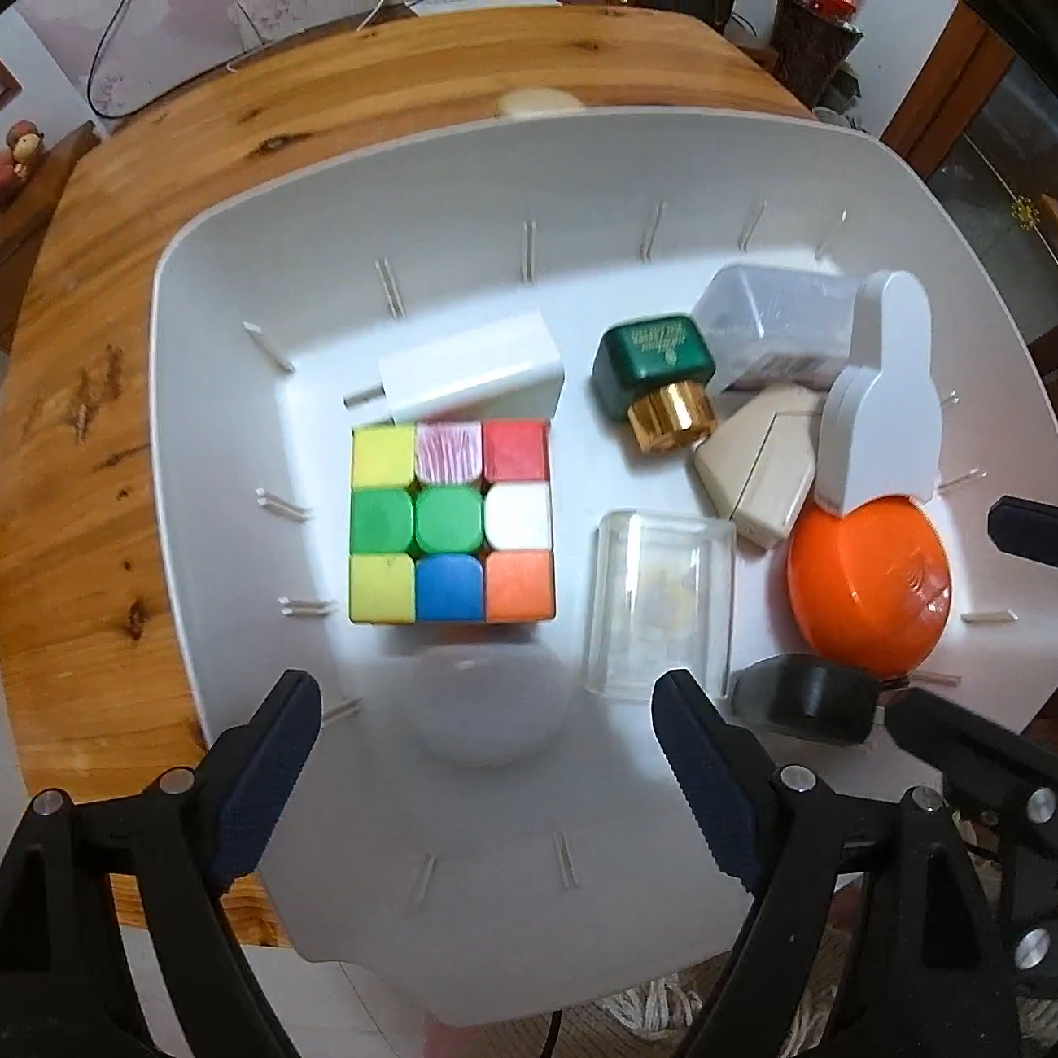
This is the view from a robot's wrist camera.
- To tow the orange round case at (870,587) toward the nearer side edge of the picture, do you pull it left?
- No.
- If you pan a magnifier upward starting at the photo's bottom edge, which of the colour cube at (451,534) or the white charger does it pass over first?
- The colour cube.
